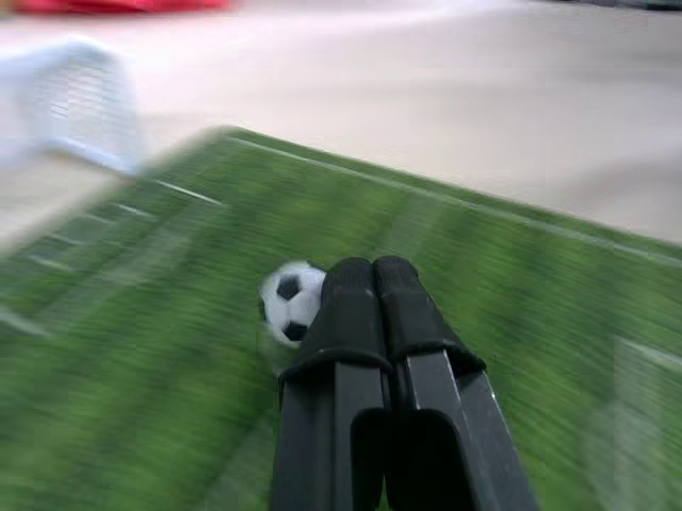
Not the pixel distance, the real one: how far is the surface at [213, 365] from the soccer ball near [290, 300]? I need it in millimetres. 32 millimetres
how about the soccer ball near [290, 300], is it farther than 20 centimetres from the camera no
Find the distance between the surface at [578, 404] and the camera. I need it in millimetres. 107 millimetres
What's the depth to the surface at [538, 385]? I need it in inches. 4.4 inches
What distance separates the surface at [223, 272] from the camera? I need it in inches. 5.9 inches
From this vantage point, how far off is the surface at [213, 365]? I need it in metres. 0.117 metres
